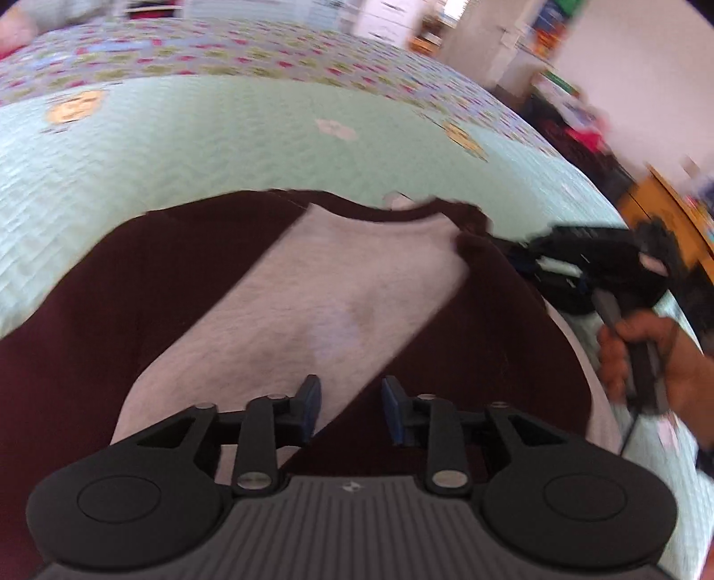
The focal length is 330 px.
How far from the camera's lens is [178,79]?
33.2cm

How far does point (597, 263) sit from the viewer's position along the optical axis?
203mm

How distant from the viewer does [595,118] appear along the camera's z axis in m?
1.271

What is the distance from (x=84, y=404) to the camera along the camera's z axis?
0.109m

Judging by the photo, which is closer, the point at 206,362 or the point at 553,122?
the point at 206,362

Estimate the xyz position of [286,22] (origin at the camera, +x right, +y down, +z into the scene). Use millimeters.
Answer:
(-211, -918, 776)

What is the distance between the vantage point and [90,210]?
17.7cm

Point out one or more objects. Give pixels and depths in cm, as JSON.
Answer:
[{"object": "maroon-and-grey shirt", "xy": [313, 295], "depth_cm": 18.1}, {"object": "bed", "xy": [179, 147], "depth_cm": 24.5}]

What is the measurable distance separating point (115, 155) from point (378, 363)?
27.9 cm

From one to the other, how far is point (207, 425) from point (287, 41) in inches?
33.68

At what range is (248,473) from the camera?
64mm

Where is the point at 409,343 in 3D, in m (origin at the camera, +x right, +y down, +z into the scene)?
(0.030, 0.021, 0.169)

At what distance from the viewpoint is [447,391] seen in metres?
0.156

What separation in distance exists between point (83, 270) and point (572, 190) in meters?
0.843

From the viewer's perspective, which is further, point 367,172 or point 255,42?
point 255,42

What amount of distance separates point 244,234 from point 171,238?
44 millimetres

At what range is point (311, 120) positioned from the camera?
34.8cm
